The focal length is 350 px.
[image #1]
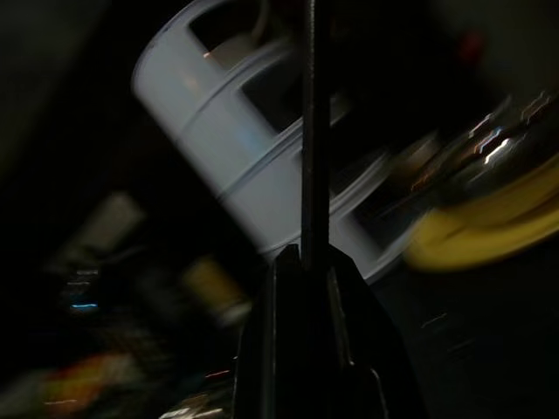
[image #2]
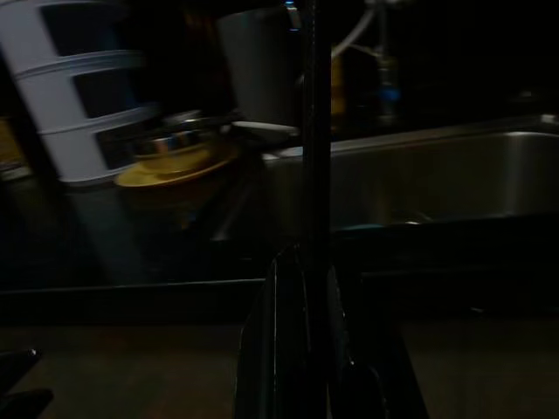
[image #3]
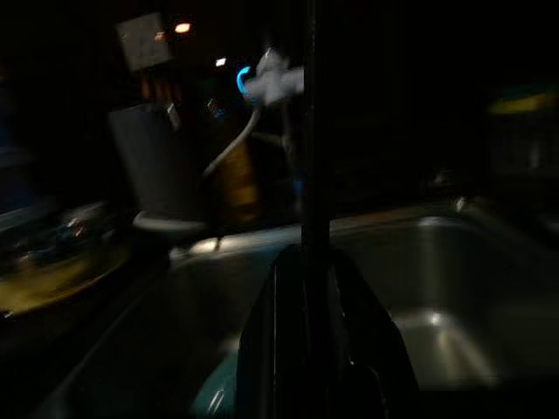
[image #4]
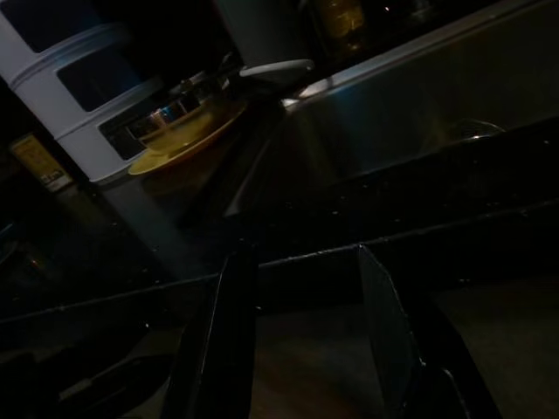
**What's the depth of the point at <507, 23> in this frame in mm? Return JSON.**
{"result_mm": 460}

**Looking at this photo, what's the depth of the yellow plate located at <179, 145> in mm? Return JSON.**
{"result_mm": 502}

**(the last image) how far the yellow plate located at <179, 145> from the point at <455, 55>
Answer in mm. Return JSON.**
{"result_mm": 408}

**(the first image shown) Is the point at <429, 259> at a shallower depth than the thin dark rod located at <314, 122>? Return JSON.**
{"result": false}

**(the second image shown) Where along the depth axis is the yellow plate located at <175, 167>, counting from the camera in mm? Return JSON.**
{"result_mm": 555}

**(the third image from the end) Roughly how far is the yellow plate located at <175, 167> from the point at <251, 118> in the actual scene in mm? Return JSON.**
{"result_mm": 202}

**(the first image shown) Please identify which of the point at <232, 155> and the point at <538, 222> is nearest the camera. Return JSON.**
{"result": "point at <538, 222>"}

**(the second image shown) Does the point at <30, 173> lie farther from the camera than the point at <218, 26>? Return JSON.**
{"result": true}

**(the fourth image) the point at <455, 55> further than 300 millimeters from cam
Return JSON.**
{"result": true}

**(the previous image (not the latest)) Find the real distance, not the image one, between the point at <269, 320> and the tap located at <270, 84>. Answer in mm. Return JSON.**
{"result_mm": 401}

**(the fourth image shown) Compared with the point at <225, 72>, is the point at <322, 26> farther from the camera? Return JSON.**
{"result": true}

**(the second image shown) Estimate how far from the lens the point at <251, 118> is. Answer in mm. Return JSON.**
{"result_mm": 685}

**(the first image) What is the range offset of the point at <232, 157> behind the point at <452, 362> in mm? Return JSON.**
{"result_mm": 214}

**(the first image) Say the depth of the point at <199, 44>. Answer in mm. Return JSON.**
{"result_mm": 482}

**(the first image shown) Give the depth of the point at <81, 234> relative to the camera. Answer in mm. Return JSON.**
{"result_mm": 897}

